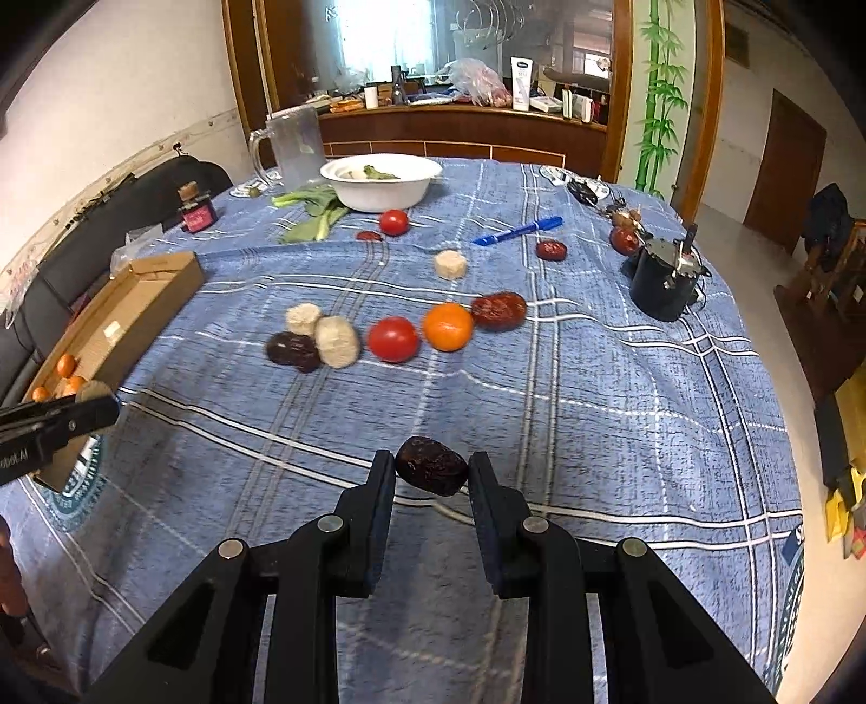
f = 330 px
Operator: If an ultrasonic sensor beside the lens pinged both, which echo would return last: the dark dried fruit at pixel (431,465) or the loose fruits?
Robot: the loose fruits
Operator: Comparing closeness to the camera, which of these claims is accurate: the dark dried fruit at pixel (431,465) is nearer or the loose fruits is nearer?
Robot: the dark dried fruit is nearer
Operator: If the items were numbered upward starting from the bottom of the picture, which of the loose fruits or the dark dried fruit at pixel (431,465) gets the smaller number?
Robot: the dark dried fruit
